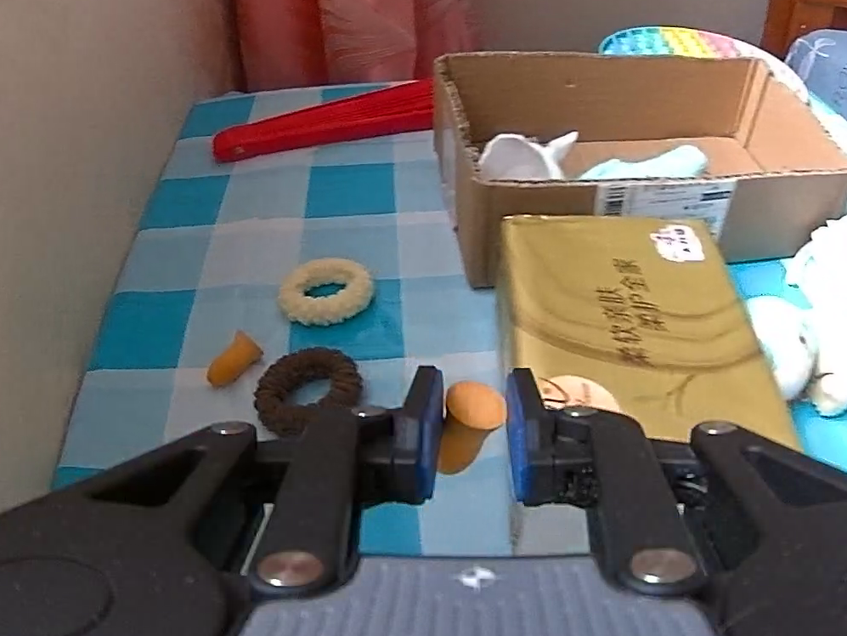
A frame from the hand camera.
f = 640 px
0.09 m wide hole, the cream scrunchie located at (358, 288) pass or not Yep.
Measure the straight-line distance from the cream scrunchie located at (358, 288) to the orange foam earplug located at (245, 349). Roughly 0.064 m in a straight line.
